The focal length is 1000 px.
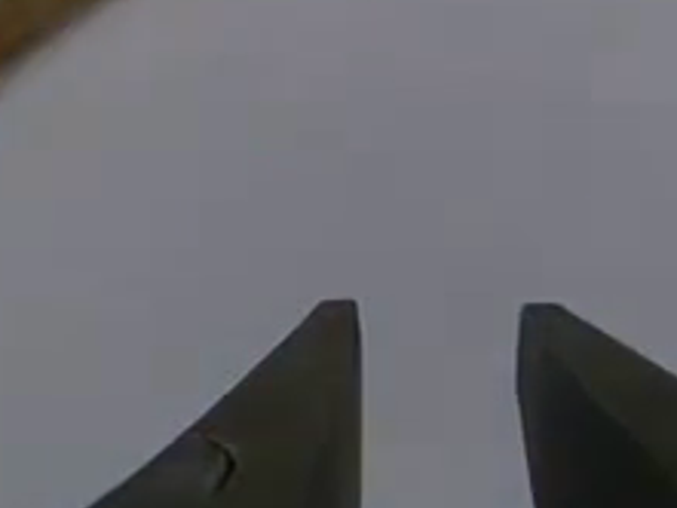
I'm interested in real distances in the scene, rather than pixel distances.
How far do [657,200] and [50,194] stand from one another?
0.356ft

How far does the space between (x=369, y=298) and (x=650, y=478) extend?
0.11 meters

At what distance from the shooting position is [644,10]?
0.17 metres

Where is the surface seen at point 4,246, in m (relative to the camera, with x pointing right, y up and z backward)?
(-0.060, 0.002, -0.181)

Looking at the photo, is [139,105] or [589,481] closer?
[589,481]

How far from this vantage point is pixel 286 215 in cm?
17.8

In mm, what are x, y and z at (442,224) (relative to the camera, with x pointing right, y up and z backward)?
(19, 5, -178)

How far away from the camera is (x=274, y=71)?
0.570 ft

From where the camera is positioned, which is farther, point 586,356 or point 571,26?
point 571,26

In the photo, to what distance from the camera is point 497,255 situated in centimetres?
17.9

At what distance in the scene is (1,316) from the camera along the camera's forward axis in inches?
7.20

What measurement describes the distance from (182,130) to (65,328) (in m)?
0.04

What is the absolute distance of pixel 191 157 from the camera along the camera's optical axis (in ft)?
0.58

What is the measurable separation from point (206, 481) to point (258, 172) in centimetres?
11.4

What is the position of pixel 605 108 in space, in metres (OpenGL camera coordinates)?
(0.047, 0.026, -0.173)

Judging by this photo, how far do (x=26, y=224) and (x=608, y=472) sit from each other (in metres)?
0.13

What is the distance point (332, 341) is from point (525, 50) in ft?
0.31

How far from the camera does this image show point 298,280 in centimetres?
18.1

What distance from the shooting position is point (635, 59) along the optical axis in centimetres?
17.2

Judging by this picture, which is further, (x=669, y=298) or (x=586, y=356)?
(x=669, y=298)

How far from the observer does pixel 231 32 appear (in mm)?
173
